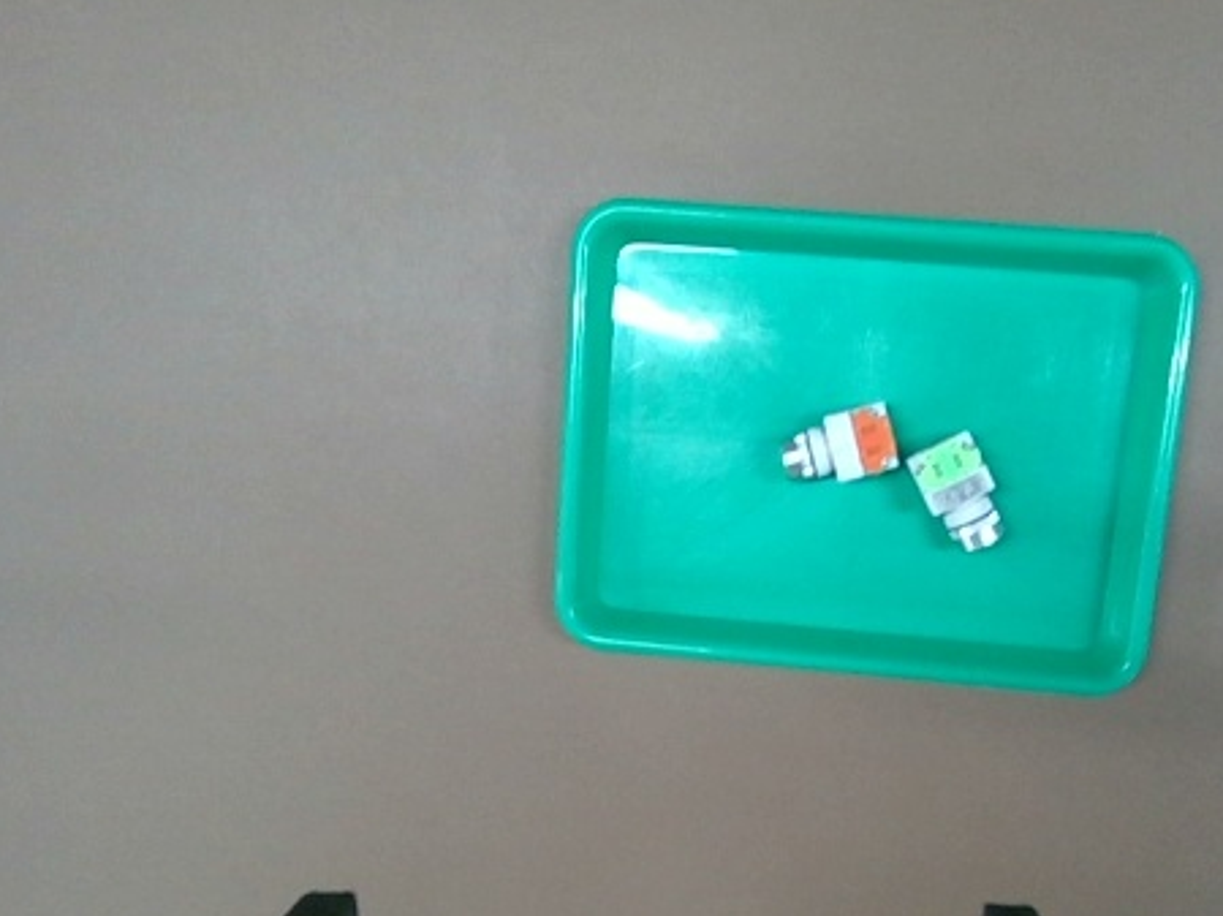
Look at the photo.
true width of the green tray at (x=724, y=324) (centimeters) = 33.7
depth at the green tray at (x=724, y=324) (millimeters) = 602
